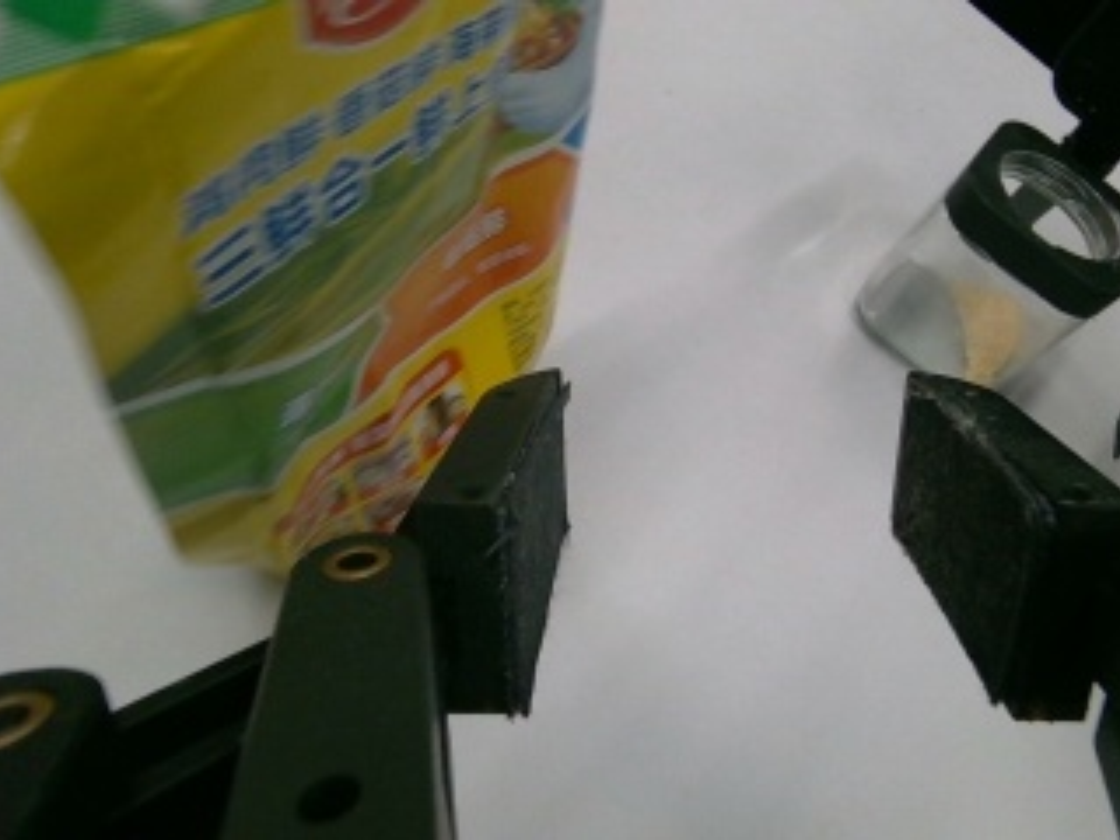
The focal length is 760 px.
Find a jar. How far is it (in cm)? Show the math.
Pixel: (1002, 264)
Edges: (931, 209), (1070, 331)
Size in pixels = √((1070 − 931)² + (331 − 209)²) = 185 px
Real size ≈ 7.0 cm
Depth = focal length × real size ÷ size in pixels = 760 × 7.0 ÷ 185 = 28.8 cm
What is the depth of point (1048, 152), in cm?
30.6
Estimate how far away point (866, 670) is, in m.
0.26
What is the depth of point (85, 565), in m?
0.19
